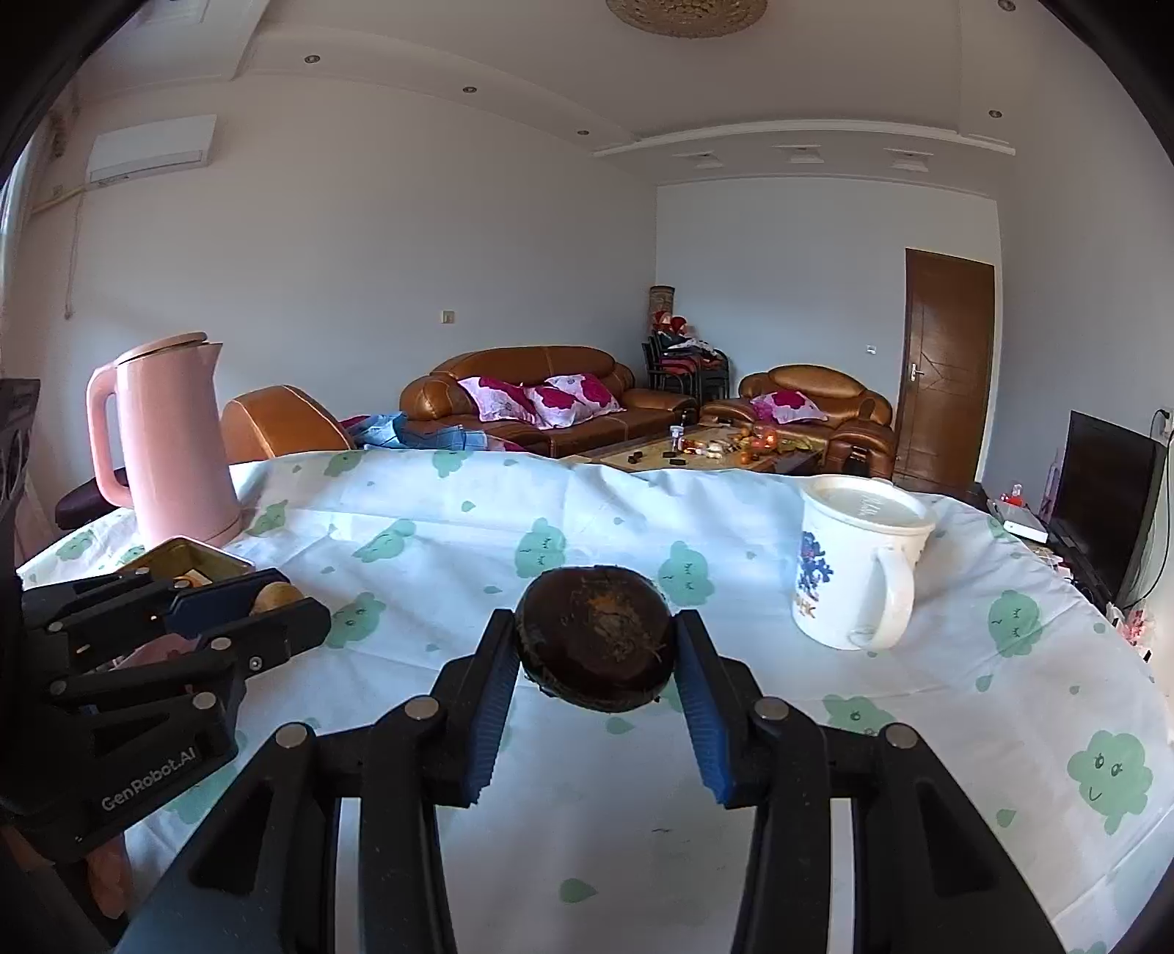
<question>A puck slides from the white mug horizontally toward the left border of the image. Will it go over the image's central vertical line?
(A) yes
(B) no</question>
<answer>A</answer>
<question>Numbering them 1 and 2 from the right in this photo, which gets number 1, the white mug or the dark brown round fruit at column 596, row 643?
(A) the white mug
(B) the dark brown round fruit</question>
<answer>A</answer>
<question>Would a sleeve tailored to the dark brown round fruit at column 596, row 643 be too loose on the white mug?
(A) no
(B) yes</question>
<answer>A</answer>
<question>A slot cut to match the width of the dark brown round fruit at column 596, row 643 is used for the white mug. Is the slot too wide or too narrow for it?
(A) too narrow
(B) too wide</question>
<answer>A</answer>
